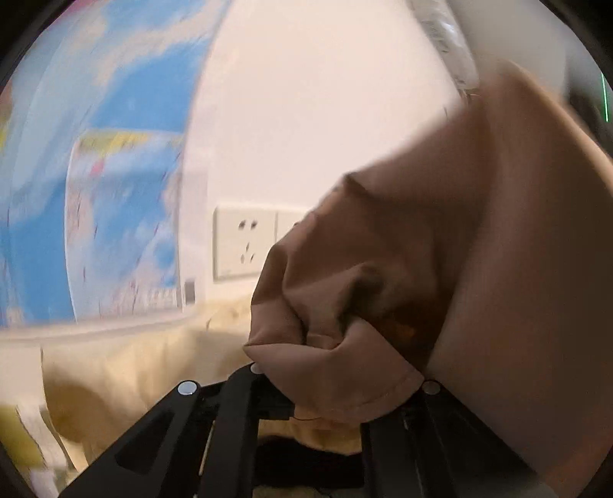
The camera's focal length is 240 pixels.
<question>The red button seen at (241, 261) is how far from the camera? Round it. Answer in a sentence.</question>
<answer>I don't see a red button.</answer>
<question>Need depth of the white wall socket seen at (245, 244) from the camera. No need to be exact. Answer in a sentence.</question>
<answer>In this image, the depth of the white wall socket seen at (245, 244) is roughly 278 millimetres.</answer>
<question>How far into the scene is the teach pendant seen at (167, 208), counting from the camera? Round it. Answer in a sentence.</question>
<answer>I can't spot any teach pendant.</answer>
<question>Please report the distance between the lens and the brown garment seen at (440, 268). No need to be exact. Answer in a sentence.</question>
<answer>The brown garment seen at (440, 268) sits 83 millimetres from the camera.</answer>
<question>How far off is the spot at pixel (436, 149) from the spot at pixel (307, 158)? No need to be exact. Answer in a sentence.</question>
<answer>In the real scene, the spot at pixel (307, 158) and the spot at pixel (436, 149) are separated by 271 millimetres, point to point.</answer>
